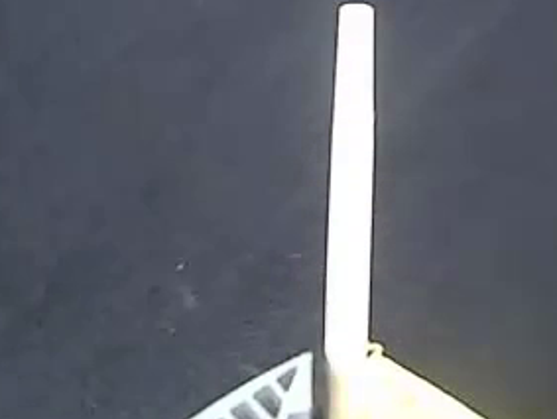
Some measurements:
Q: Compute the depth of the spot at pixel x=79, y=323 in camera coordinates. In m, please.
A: about 0.274m
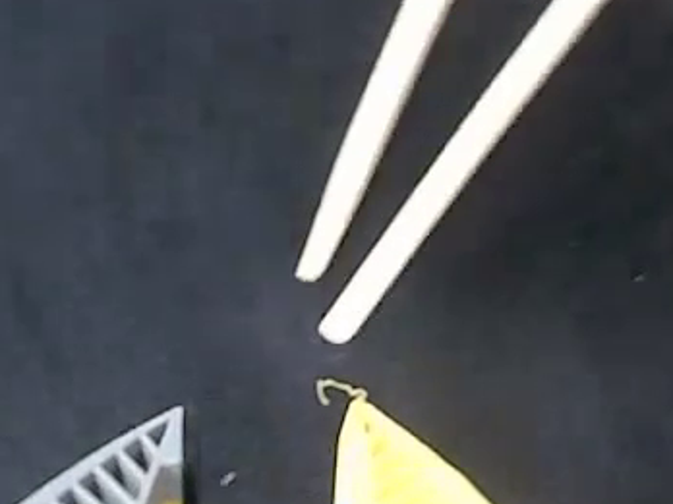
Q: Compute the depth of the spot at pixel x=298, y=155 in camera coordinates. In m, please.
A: about 0.154m
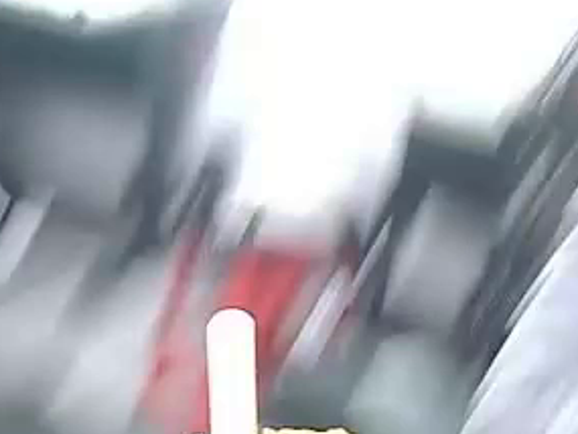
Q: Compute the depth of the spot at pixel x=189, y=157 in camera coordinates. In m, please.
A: about 2.343m
